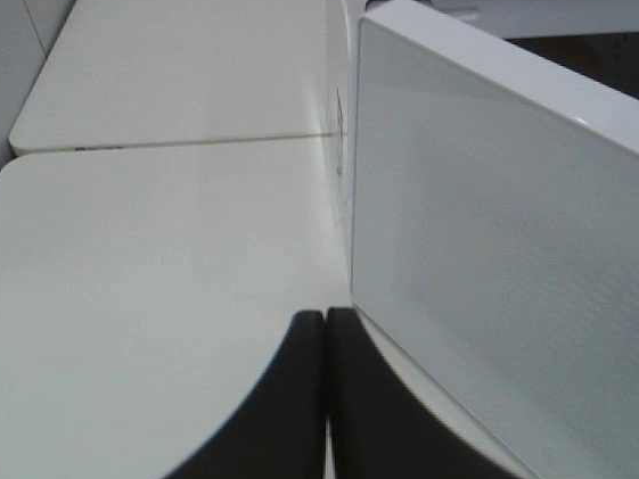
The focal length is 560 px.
[INFO] the spot at pixel [465, 170] depth from viewpoint: 269 mm.
[INFO] the spot at pixel [483, 190] → the spot at pixel [360, 234] length: 132 mm.
[INFO] point-to-point distance the spot at pixel [465, 170]–the spot at pixel [31, 267]: 409 mm.
[INFO] camera range to the spot at pixel [400, 393]: 86 mm.
[INFO] the spot at pixel [360, 234] depth from viewpoint: 386 mm.
[INFO] the spot at pixel [483, 190] distance from lens: 265 mm.
